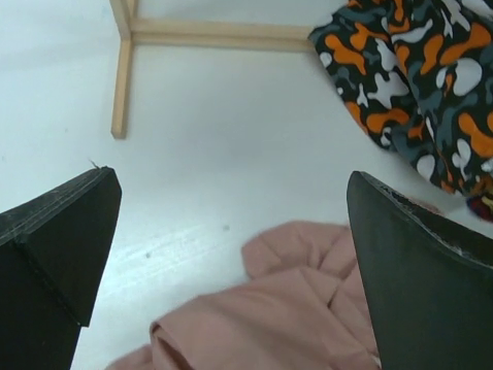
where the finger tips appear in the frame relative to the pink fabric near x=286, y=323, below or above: Above.
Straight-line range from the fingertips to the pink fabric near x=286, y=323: 32.6 cm.
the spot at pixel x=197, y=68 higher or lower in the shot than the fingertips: Higher.
